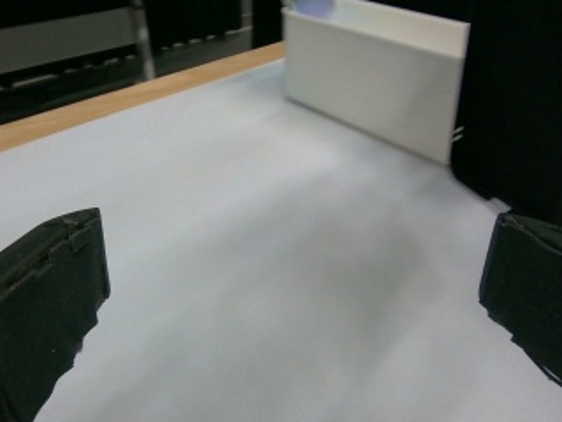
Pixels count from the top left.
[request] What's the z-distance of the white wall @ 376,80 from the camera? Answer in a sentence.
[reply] The camera is separated from the white wall @ 376,80 by 35.0 centimeters.
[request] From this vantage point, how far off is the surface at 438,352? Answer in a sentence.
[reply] From the lens, the surface at 438,352 is about 21.2 centimeters away.
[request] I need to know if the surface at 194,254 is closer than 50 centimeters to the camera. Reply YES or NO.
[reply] YES
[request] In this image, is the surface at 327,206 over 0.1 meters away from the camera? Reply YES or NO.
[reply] YES
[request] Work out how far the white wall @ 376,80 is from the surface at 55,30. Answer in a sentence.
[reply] From the white wall @ 376,80 to the surface at 55,30 it is 153.7 centimeters.
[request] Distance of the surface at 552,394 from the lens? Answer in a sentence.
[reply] From where the picture was taken, the surface at 552,394 is about 20.0 centimeters away.
